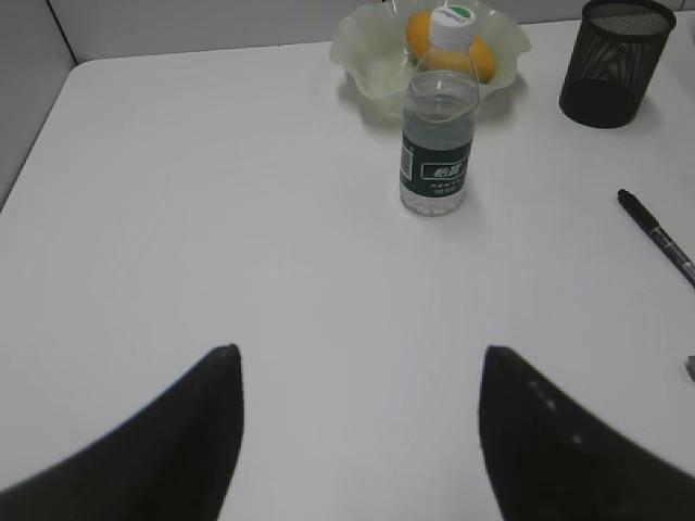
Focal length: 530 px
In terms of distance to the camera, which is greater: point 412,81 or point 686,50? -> Probably point 686,50.
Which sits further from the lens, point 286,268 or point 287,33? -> Point 287,33, by depth.
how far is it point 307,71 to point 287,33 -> Best guess: 72 millimeters.
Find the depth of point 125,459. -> That's 74 millimeters.
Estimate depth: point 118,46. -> About 670 millimeters.
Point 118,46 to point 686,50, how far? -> I'd say 690 millimeters.
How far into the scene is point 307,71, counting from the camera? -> Around 644 millimeters.
